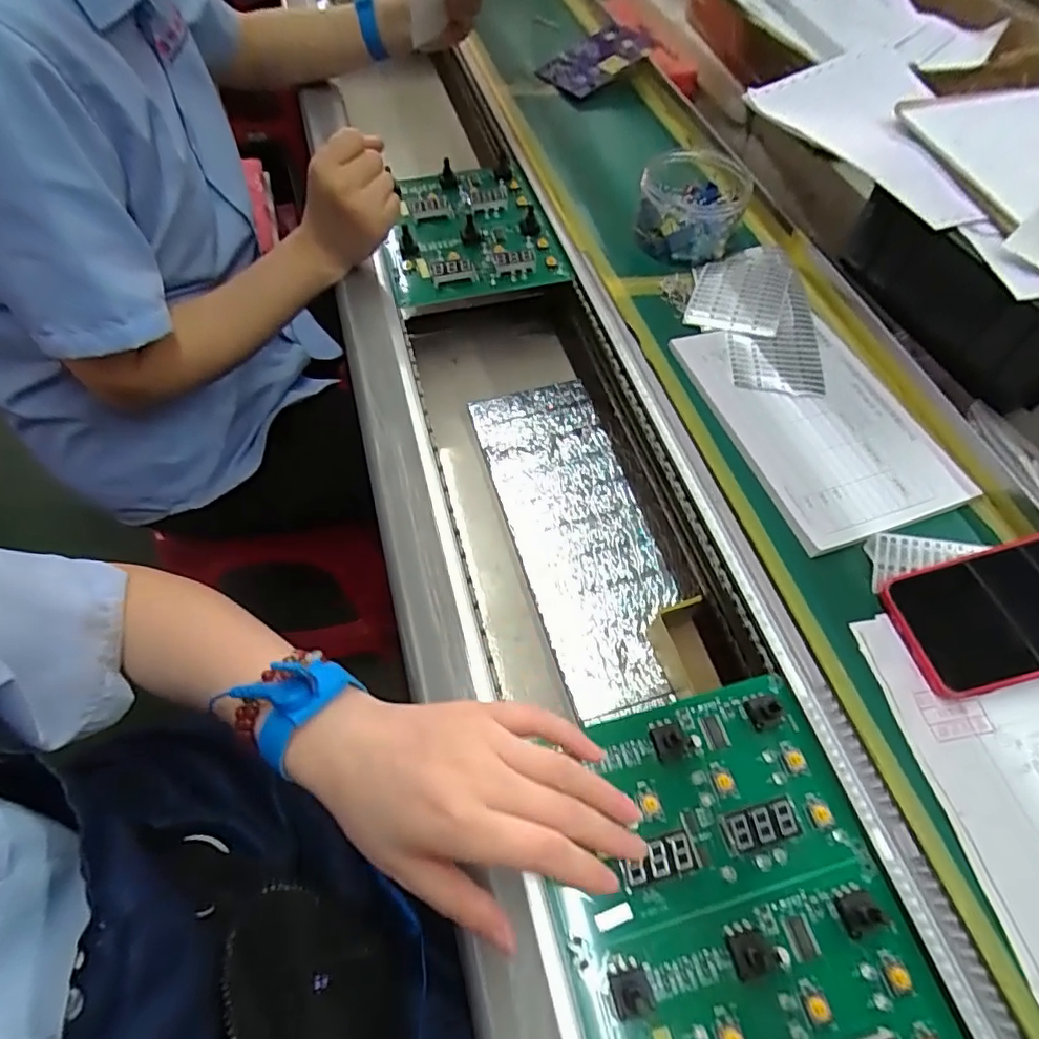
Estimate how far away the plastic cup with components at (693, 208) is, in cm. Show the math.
Opposite edges: (639, 198), (751, 197)
Physical size ≈ 10.5 cm
Size in the image = √((751 - 639)² + (198 - 197)²) = 112 px
Focal length ≈ 590 px
Depth = focal length × physical size / size in the image = 590 × 10.5 / 112 = 55.3 cm
